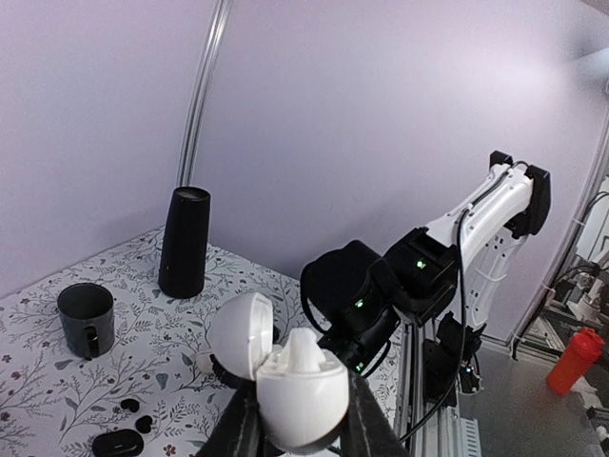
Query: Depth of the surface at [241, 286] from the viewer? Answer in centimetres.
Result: 72.3 centimetres.
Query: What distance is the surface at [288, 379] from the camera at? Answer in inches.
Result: 2.7 inches.
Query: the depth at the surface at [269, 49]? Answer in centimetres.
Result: 73.4 centimetres.
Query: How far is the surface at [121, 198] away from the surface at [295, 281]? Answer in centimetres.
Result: 47.4 centimetres.
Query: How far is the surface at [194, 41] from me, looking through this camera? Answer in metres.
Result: 0.708 metres.
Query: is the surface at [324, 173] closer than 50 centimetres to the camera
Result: No.
